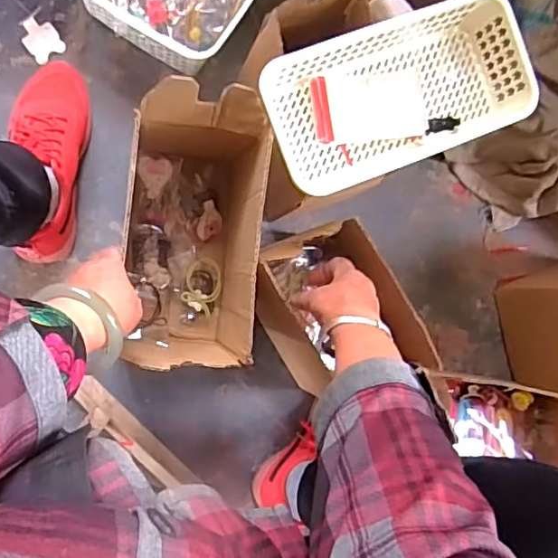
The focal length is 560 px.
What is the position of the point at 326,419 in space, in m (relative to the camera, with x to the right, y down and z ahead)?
(0.036, 0.112, 0.441)

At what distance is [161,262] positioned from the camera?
69.1cm

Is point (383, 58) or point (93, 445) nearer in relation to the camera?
point (93, 445)

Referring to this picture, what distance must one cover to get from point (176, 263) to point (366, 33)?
1.083 feet

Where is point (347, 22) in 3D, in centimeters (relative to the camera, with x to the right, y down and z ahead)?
(7.4, -28.6, 65.0)

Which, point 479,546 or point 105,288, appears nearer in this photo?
point 479,546

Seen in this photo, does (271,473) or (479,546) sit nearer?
(479,546)

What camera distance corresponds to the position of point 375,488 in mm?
356

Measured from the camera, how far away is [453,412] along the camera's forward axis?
710 mm

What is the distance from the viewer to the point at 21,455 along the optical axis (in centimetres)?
30.6

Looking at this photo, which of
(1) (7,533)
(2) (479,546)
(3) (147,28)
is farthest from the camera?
(3) (147,28)

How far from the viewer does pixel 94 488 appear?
31.0 cm

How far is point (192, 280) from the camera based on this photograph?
27.55 inches

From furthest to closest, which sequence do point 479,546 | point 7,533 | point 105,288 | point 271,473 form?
point 271,473, point 105,288, point 479,546, point 7,533

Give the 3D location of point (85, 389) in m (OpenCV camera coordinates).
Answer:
(-0.237, 0.135, 0.658)

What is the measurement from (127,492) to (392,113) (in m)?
0.457

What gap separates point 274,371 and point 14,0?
1.861 ft

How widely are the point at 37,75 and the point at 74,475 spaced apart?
55.0 cm

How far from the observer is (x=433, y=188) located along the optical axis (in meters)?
0.823

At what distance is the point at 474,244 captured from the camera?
2.732 feet

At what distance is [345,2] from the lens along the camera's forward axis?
0.621 meters

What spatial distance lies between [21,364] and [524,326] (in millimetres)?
683

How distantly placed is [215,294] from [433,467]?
40.7cm
